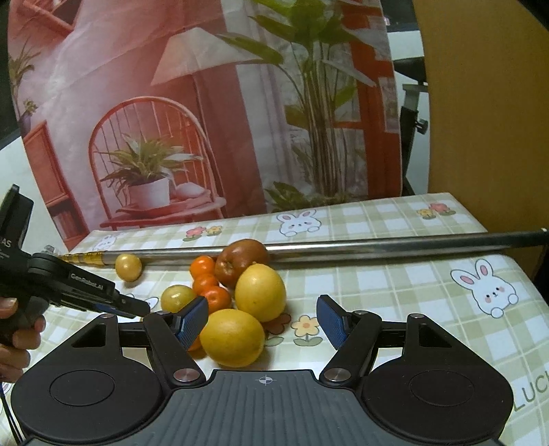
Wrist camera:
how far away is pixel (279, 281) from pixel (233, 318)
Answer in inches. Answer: about 2.6 inches
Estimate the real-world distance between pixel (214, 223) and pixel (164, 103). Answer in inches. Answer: about 14.3 inches
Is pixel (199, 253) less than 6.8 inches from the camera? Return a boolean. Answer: false
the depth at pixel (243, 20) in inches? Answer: about 17.4 inches
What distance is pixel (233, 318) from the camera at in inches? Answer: about 8.8 inches
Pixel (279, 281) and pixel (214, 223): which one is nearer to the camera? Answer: pixel (279, 281)
